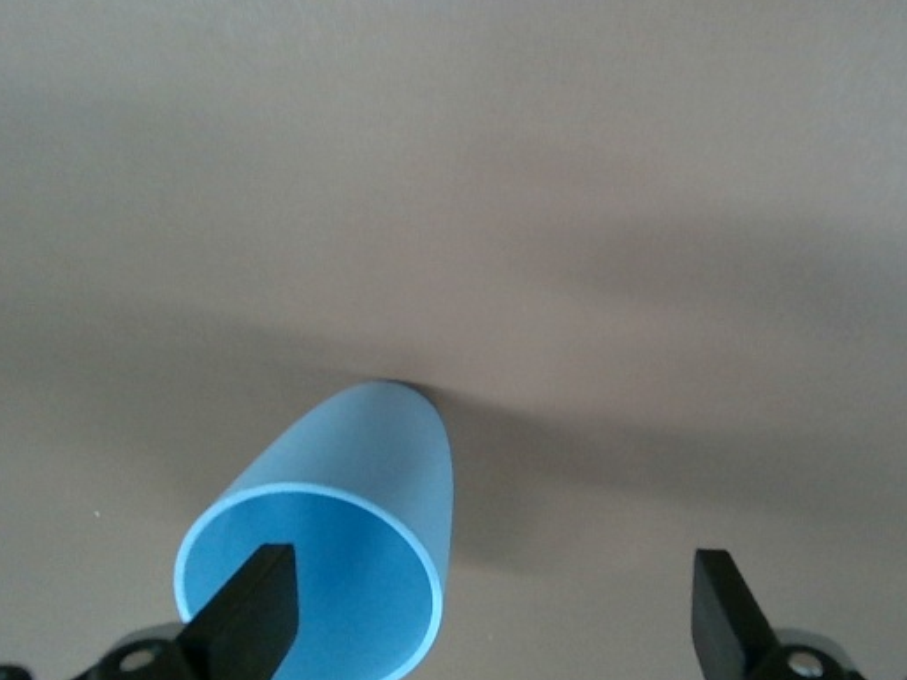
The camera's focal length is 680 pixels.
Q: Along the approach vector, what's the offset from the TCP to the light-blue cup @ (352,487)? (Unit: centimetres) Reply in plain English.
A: About 3.3 cm along the axis.
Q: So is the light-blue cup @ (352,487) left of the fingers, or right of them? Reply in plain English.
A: The light-blue cup @ (352,487)? left.
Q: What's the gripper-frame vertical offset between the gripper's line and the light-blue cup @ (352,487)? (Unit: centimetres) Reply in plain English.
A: 0.6 cm up relative to the gripper axis.
